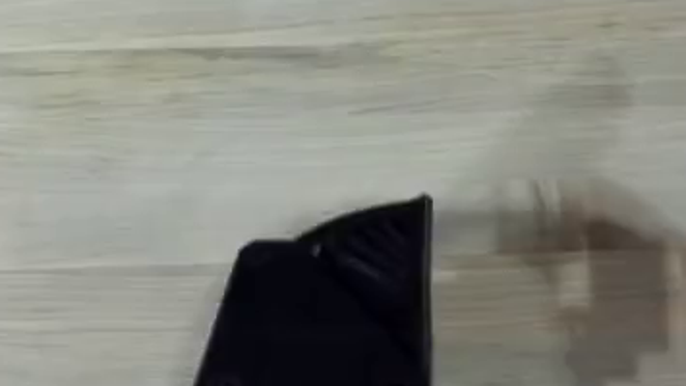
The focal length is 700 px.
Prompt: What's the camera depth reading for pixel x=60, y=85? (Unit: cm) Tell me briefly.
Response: Close to 47.5 centimetres.

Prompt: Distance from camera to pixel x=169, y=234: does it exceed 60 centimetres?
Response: nope

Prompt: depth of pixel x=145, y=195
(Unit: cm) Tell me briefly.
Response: Depth: 45.9 centimetres.

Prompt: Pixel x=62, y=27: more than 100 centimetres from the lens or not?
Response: nope

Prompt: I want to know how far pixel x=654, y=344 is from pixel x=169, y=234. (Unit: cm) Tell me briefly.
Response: ~30.5 centimetres

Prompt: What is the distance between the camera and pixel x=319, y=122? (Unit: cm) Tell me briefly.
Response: 45.3 centimetres or so.

